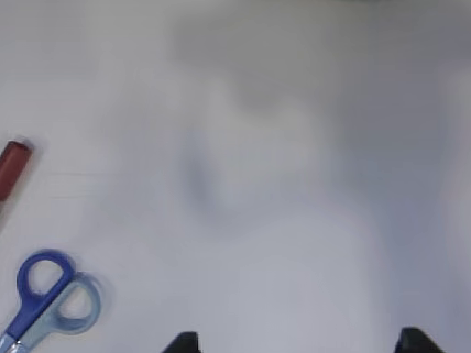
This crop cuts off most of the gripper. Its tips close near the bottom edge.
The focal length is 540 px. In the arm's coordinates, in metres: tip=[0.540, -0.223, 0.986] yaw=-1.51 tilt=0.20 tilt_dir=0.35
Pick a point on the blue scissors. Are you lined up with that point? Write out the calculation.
Blue scissors: at (21, 330)
Where the gripper would land: (306, 197)
Gap right in the picture ~ -0.166 m
Gap up in the picture ~ -0.077 m
Picture right, in the arm's axes = (cos(yaw), sin(yaw)) = (cos(-1.51), sin(-1.51)) = (0.061, -0.998)
Picture up, in the arm's axes = (-sin(yaw), cos(yaw)) = (0.998, 0.061)
Move = gap right * picture right + gap up * picture up = -0.166 * (0.061, -0.998) + (-0.077) * (0.998, 0.061) = (-0.087, 0.161) m
New position = tip + move = (0.540, -0.223) + (-0.087, 0.161) = (0.453, -0.062) m
Distance to move = sqrt((-0.087)**2 + 0.161**2) = 0.183 m
Lined up (within 0.02 m)? 0.183 >= 0.02, so no
